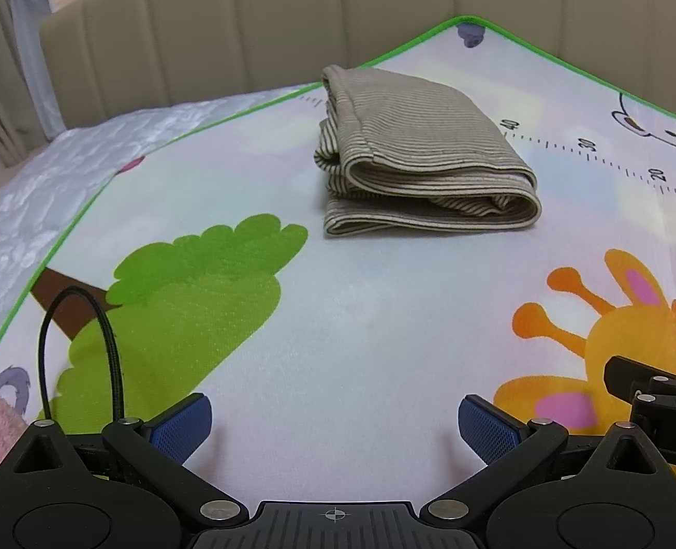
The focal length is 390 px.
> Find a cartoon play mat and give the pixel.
(358,325)
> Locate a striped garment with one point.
(423,154)
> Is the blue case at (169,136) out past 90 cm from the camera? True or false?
Can't see any blue case.
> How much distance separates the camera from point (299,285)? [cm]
25.6
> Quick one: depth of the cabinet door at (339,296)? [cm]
No cabinet door in view.
